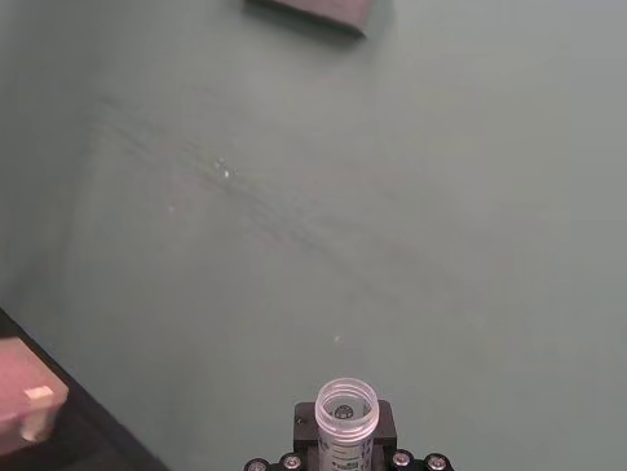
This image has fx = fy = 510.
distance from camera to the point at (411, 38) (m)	0.716
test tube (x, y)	(347, 426)
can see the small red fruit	No.
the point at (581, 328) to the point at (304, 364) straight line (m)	0.396
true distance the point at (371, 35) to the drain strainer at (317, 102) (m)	Not in this picture.
